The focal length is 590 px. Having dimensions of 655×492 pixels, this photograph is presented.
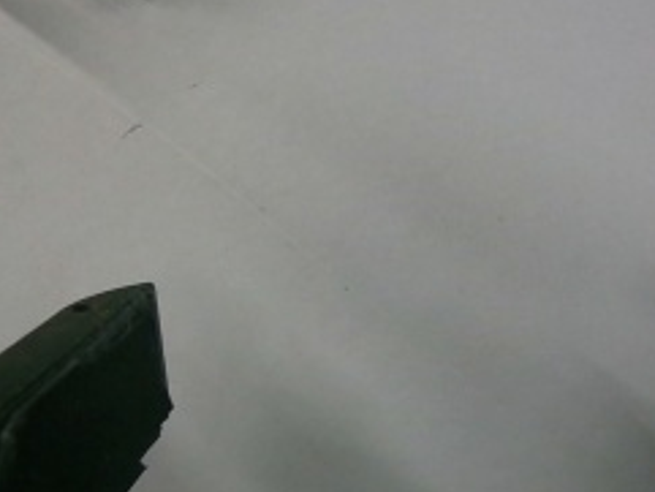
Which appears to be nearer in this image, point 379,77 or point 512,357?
point 512,357

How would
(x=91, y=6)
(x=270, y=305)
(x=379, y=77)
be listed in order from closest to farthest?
(x=270, y=305), (x=379, y=77), (x=91, y=6)

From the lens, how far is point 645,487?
0.330 ft

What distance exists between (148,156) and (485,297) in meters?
0.088

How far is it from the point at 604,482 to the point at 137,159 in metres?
0.126

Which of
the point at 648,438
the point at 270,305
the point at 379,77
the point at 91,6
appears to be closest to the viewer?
the point at 648,438

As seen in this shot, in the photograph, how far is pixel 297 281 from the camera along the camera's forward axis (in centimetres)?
13.0

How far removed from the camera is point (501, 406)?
111 millimetres

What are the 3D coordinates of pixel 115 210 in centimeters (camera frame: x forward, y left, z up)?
(14.5, 4.9, 0.8)

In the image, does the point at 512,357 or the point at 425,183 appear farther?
the point at 425,183

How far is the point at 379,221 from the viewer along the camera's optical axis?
0.133 m

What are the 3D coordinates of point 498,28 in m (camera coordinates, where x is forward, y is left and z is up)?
(0.153, -0.045, 0.057)

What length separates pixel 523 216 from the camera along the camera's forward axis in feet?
0.420

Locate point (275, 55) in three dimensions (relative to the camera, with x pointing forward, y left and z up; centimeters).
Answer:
(15.9, 1.3, 5.0)

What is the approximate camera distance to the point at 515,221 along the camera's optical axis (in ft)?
0.419

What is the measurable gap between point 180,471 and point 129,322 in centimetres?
4.9

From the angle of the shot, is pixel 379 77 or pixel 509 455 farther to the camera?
pixel 379 77

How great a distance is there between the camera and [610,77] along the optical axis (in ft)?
0.461

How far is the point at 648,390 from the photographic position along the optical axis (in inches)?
4.24

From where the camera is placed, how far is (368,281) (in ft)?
0.417

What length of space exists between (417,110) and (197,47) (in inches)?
2.46

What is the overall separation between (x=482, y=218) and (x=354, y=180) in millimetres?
31

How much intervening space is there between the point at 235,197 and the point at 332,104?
3.4 cm
